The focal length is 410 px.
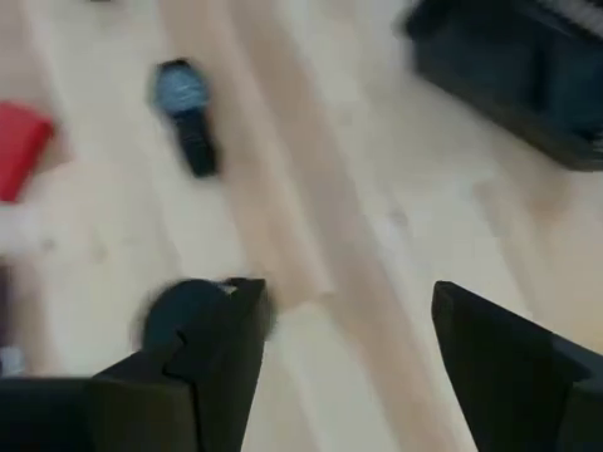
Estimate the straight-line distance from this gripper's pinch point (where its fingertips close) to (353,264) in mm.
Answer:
156

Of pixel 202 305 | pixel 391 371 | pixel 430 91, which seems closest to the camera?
pixel 202 305

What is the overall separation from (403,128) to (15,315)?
284mm

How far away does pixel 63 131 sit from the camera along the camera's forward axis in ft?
0.93

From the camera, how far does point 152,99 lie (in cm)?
28.3

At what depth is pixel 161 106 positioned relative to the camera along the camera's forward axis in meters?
0.26

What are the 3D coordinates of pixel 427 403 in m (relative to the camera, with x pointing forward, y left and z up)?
(0.250, -0.079, -0.110)

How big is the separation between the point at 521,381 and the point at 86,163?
0.29m

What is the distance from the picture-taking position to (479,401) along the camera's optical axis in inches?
3.19

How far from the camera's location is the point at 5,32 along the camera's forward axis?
0.29 metres

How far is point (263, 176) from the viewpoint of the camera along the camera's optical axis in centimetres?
27.3

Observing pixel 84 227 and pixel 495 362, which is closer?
pixel 495 362

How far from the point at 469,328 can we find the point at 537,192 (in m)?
0.22

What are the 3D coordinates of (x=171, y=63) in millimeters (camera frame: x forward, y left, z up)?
(266, 84, 105)

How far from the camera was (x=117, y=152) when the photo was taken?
0.919 feet

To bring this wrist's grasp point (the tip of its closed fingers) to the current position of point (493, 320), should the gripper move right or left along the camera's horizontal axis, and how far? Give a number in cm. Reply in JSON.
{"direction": "right", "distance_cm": 2.4}

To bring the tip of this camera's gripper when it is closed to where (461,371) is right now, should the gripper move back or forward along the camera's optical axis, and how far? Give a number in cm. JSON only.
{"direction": "back", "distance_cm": 2.1}

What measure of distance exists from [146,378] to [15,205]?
0.925 feet

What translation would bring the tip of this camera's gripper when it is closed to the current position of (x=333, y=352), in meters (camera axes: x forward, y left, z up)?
(0.148, -0.007, -0.061)

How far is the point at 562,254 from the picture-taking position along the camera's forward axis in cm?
25.7

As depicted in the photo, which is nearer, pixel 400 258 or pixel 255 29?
pixel 400 258

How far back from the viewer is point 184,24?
0.948 ft

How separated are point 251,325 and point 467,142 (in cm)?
23.1

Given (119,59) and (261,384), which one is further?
(119,59)

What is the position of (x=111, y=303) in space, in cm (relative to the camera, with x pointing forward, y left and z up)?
(26.8, 12.4, -5.0)

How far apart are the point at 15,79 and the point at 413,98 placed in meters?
0.28

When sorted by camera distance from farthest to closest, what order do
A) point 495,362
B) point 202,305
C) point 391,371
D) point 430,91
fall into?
point 430,91, point 391,371, point 202,305, point 495,362
